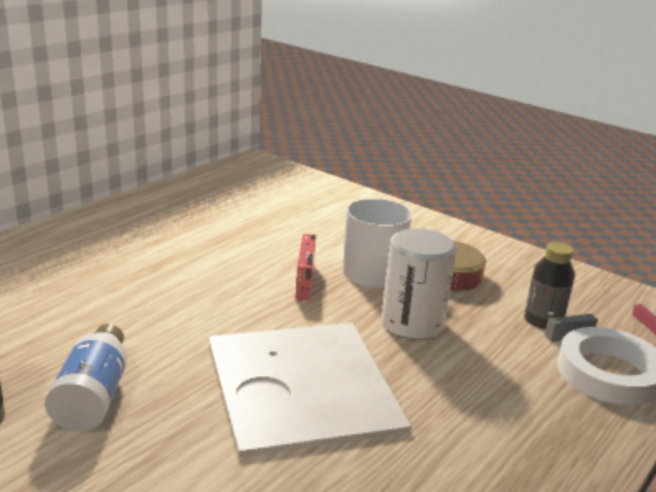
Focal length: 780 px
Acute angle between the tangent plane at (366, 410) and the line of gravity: 90 degrees
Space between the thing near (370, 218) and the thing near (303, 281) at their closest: 0.037 m
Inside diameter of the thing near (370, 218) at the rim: 0.081 m
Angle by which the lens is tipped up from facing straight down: 64 degrees
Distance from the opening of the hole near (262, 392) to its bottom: 0.004 m
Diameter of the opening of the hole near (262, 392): 0.055 m
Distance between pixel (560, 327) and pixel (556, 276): 0.059 m
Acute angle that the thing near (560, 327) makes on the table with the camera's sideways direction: 17 degrees
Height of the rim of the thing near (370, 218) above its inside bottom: 0.085 m
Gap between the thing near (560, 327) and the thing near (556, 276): 0.010 m
